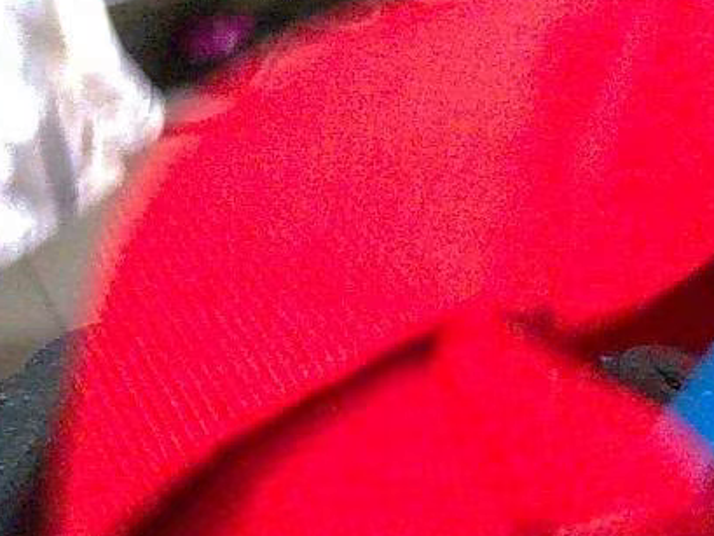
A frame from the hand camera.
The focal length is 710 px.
pixel (240,447) further than 50 millimeters from cam
A. Yes
B. No
A

depth check: pixel (439,34) vs pixel (11,93), which is farther
A. pixel (11,93)
B. pixel (439,34)
A

Pixel (671,369): less than 200 millimeters from camera?
A. Yes
B. No
A

Can you see whether pixel (484,535) or pixel (107,30) is farther from the camera?
A. pixel (107,30)
B. pixel (484,535)
A

